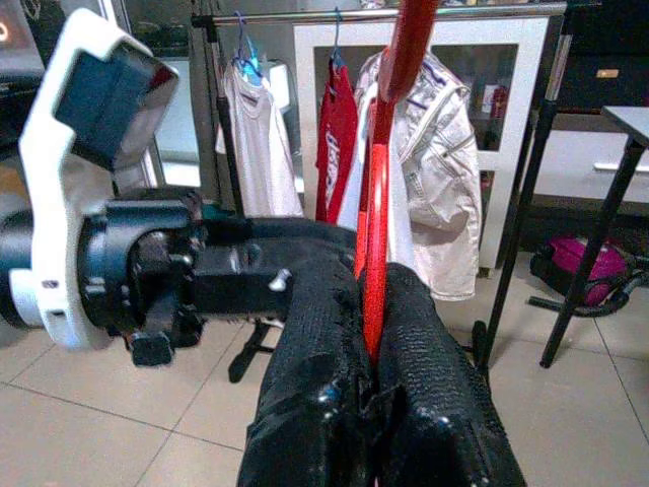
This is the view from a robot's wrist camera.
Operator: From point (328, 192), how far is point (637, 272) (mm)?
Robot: ~992 mm.
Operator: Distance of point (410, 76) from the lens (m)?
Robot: ~0.075 m.
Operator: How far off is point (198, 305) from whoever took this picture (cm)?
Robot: ~14.7 cm.
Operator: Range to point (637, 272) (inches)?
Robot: ~47.4 in.
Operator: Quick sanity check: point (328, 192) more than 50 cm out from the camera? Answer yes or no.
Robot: Yes.
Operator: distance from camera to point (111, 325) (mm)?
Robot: ~147 mm.
